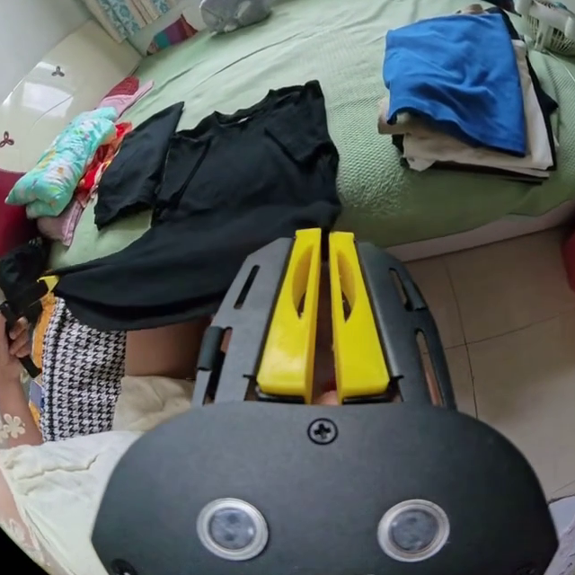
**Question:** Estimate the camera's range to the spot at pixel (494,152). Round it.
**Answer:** 23 centimetres.

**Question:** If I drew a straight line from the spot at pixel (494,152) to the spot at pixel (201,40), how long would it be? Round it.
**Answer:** 165 centimetres.

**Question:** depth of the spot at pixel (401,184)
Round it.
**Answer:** 35 centimetres.

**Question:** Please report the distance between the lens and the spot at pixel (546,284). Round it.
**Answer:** 55 centimetres.

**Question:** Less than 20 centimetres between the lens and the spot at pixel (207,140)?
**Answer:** No.

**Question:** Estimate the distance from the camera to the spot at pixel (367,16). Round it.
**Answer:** 50 centimetres.

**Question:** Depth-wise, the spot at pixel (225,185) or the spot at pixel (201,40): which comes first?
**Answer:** The spot at pixel (225,185).

